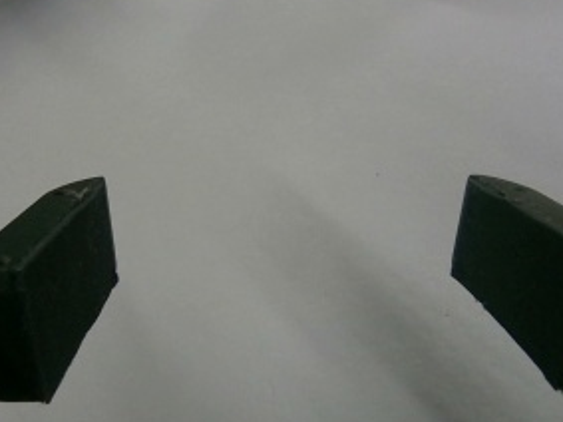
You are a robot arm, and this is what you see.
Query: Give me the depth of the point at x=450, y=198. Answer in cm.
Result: It's 16.0 cm away.
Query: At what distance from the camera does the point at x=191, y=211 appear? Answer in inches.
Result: Maybe 7.3 in.
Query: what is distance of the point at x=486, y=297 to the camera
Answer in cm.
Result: About 9.4 cm.
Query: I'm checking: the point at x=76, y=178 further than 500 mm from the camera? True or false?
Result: False
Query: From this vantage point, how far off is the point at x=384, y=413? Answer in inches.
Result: About 5.1 in from the camera.
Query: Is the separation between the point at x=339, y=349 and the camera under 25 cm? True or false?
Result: True
